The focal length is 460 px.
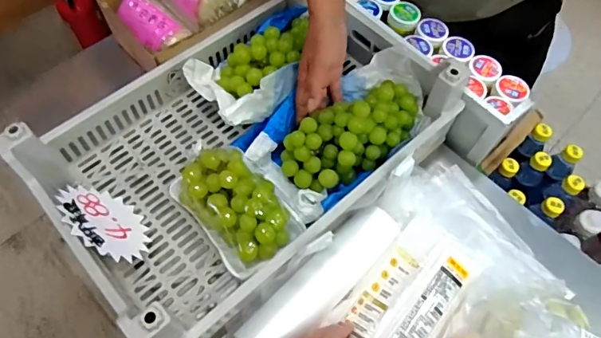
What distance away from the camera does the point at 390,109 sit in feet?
2.20

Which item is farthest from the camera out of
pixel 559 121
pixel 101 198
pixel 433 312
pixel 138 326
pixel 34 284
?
pixel 559 121

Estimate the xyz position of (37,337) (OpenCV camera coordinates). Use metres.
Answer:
(-0.812, 0.521, 1.429)

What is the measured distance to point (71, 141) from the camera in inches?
27.62

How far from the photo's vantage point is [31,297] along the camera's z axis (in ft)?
4.88

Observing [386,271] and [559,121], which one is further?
[559,121]

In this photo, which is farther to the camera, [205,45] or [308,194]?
[205,45]

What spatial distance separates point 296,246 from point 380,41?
386 mm

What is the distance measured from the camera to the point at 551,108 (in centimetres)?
194.6

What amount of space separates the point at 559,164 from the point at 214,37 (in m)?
0.67

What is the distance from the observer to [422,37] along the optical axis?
31.35 inches

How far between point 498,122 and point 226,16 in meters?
0.47

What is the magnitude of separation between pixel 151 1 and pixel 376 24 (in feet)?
1.30

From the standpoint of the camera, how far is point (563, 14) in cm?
218.1

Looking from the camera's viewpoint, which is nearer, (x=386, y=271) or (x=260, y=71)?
(x=386, y=271)

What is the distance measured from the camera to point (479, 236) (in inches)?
27.06

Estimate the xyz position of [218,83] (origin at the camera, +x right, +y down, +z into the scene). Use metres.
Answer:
(-0.133, -0.138, 0.747)

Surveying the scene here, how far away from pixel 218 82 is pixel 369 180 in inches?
11.70

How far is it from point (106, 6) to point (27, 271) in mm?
1114

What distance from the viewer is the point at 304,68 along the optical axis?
0.67 meters

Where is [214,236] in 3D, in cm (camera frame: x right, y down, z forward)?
(-12.3, 9.6, 65.7)

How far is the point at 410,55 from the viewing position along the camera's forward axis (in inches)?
28.30

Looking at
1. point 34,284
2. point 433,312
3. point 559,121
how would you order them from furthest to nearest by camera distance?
point 559,121 → point 34,284 → point 433,312
